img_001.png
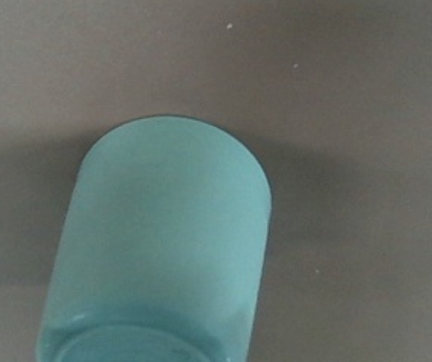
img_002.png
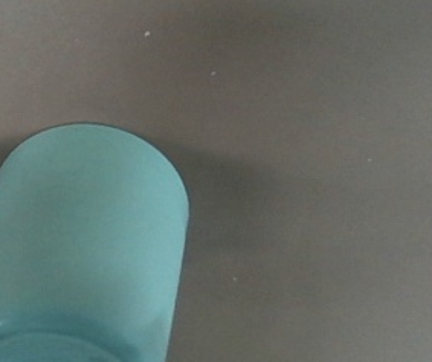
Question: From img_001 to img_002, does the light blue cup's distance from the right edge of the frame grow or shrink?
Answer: Grow

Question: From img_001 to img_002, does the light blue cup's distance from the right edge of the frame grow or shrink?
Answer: Grow

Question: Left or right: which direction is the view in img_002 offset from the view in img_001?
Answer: Right

